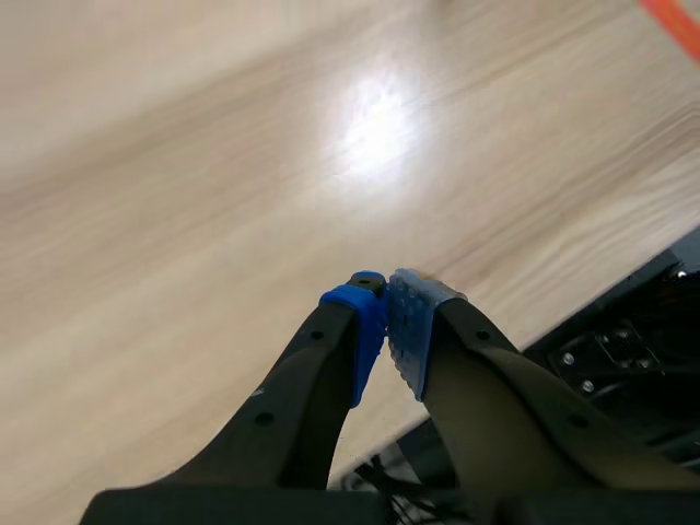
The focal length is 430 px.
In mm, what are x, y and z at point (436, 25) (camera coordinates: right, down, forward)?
(48, -141, 244)

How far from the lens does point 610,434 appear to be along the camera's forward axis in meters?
0.063

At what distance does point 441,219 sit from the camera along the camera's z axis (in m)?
0.216

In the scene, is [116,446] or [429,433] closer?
[116,446]

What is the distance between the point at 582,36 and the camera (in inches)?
9.69

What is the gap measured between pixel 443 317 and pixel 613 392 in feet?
1.260

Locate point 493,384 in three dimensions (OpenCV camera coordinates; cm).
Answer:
(2.6, 2.1, 7.9)

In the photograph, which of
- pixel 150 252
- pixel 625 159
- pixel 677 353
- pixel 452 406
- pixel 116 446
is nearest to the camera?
pixel 452 406

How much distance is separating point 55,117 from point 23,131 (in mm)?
17

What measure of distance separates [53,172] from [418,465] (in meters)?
0.357

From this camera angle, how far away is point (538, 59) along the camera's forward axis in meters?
0.241

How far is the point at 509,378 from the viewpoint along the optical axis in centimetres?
7.6

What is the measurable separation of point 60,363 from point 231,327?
0.077m

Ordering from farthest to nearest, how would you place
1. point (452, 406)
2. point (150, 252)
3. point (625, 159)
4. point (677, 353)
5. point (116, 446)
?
point (677, 353)
point (625, 159)
point (150, 252)
point (116, 446)
point (452, 406)

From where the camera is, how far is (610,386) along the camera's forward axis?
392mm

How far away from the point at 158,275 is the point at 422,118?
0.156 m

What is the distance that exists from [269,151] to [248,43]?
0.224 feet

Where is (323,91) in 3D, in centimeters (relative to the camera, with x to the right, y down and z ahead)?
(-1.6, -9.7, 23.1)

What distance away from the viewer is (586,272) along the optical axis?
212 mm

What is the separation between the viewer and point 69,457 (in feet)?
0.599

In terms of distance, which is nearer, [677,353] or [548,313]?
[548,313]

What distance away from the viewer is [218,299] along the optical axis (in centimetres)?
20.2

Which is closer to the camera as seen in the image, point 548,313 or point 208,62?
point 548,313
